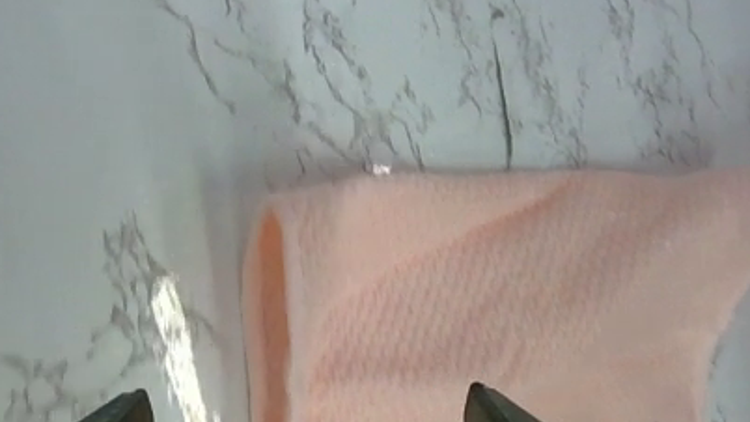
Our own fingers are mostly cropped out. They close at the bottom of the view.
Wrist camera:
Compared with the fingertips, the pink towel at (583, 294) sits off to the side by 107 millimeters to the right.
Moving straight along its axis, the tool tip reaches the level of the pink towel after 107 millimeters.
